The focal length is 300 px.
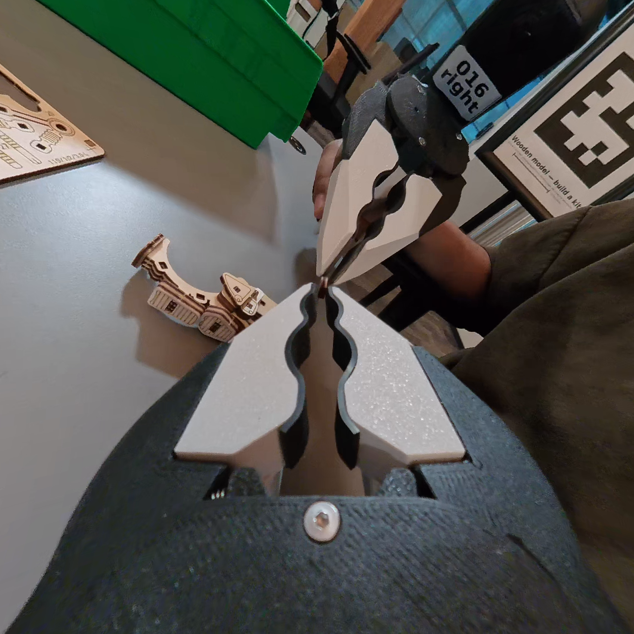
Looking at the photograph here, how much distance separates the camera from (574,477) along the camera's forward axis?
0.187m

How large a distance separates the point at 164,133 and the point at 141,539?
0.867 feet

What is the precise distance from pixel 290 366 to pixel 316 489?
0.351ft

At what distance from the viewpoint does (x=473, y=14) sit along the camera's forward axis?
392.9cm

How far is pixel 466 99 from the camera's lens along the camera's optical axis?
0.630 feet

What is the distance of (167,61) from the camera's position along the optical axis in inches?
9.64

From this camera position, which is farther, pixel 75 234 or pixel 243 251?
pixel 243 251

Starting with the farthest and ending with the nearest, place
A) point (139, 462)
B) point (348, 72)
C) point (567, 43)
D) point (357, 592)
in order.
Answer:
point (348, 72) > point (567, 43) > point (139, 462) > point (357, 592)

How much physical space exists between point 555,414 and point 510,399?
0.114ft

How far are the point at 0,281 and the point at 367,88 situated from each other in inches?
152.04

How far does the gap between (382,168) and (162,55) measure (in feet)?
0.697

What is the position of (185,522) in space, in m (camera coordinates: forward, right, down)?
(0.051, -0.022, 0.034)

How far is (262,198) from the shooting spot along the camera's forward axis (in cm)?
27.7

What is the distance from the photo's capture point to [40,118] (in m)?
0.163

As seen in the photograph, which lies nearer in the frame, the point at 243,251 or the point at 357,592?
the point at 357,592

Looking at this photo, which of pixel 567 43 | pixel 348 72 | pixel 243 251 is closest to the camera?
pixel 567 43

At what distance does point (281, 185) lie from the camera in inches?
12.51

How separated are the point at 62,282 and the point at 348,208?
0.437ft

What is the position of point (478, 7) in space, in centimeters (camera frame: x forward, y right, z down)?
(386.1, 213.6, -406.7)

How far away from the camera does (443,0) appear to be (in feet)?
13.531

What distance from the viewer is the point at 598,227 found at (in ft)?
0.953

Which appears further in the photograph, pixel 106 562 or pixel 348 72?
pixel 348 72

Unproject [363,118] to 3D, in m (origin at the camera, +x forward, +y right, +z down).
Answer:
(0.171, 0.027, -0.114)
